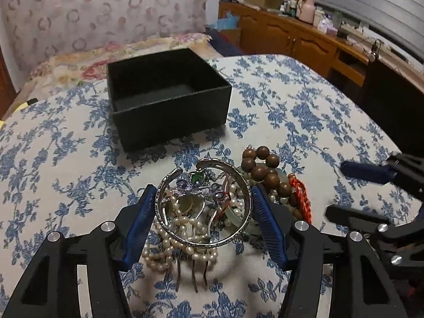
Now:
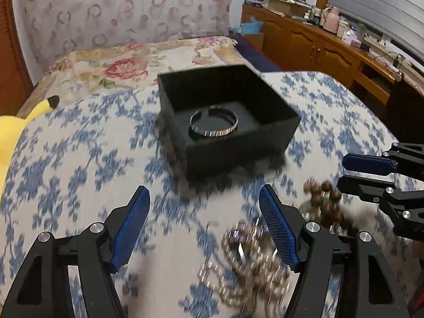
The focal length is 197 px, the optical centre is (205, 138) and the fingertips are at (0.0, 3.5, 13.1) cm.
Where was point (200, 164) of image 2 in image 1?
[132, 134]
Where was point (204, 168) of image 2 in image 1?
[140, 139]
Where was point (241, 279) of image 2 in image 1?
[163, 241]
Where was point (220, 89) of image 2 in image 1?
[165, 73]
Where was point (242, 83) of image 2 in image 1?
[184, 65]
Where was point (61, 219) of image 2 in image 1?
[24, 192]
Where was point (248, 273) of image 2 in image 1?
[166, 234]
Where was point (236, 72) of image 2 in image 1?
[177, 55]
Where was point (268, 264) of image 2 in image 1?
[190, 227]
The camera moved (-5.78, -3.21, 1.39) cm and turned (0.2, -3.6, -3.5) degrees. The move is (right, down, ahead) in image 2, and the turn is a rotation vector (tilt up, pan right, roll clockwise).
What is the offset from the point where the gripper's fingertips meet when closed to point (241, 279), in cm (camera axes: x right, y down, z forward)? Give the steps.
Same point in image 1: (163, 241)
Lens distortion: too large to triangulate
Estimated depth ≈ 13.1 cm
Right of the camera ≈ 3.0 cm
Down from the camera ≈ 11.8 cm
From the fingertips = (right, down, depth) - fingertips = (3.0, 11.8, 13.1) - (0.0, 3.5, 13.1) = (3.0, 8.3, 0.0) cm
Would the fingertips close on that exact spot? no
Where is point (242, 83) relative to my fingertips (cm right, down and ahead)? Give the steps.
Same point in image 1: (184, 65)
Lens distortion: small
Without the rotation = (184, 65) rotated by (-0.2, 3.6, 3.5) degrees = (201, 65)
Shift in x = 201 - 242 = -41 px
Pixels from centre = 201 - 205 = -4 px
Depth = (focal length · move right - pixels from centre · move ahead) / shift = (197 · (-5.78) - (-4) · 1.39) / (-41) = (-1138.66 - (-5.56)) / (-41) = -1133.1 / (-41) = 27.6 cm
Right of the camera ≈ 5.4 cm
Down from the camera ≈ -8.0 cm
From the fingertips = (right, down, depth) - fingertips = (5.4, -8.0, 27.6) - (0.0, 3.5, 13.1) = (5.4, -11.5, 14.5) cm
Would the fingertips close on that exact spot? no
